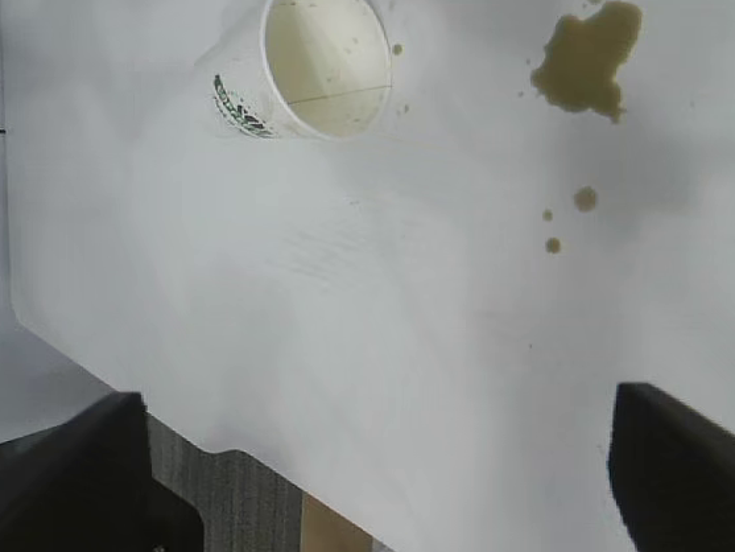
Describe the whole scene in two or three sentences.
A paper cup lies tipped on its side on a white tabletop, with a brown puddle and several drops of liquid spilled nearby. Dark gripper fingers show at the lower left and right edges. Past the table's edge, a grey floor is partly visible.
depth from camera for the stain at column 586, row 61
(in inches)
12.0
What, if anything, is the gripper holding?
Nothing
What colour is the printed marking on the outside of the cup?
Dark green
